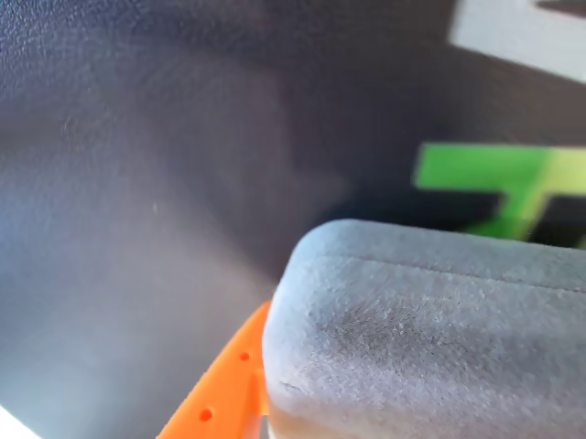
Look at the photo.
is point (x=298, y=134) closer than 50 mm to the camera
no
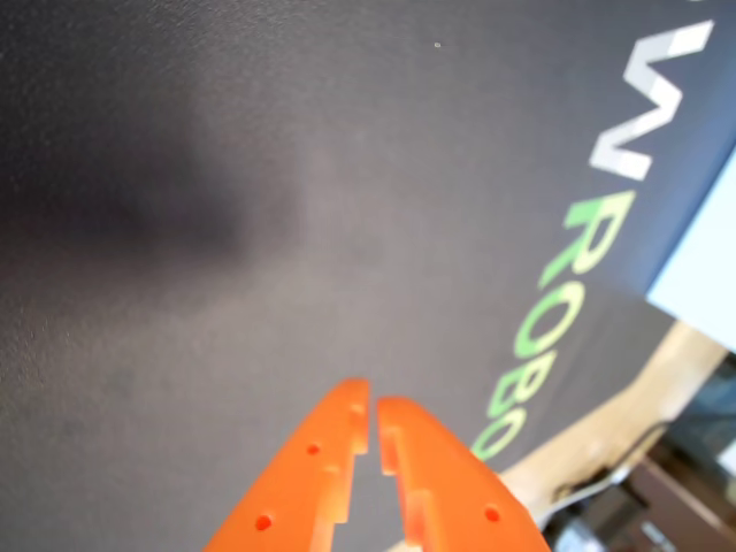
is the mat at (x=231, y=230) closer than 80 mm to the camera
no
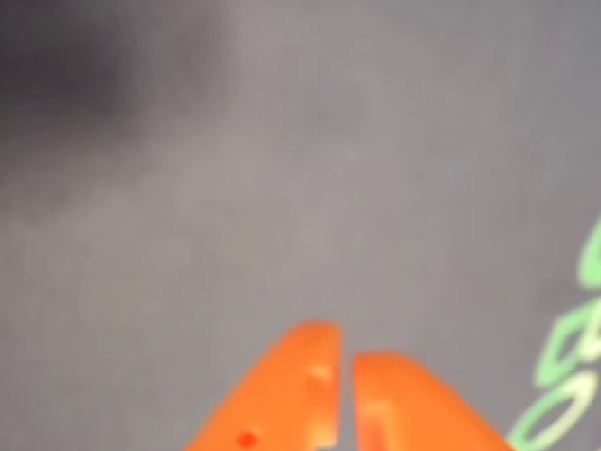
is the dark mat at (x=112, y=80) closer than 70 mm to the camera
no
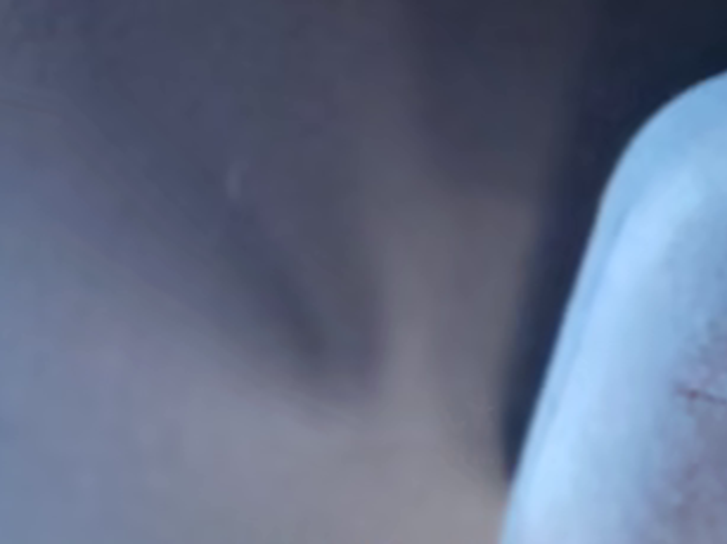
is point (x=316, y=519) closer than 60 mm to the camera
no
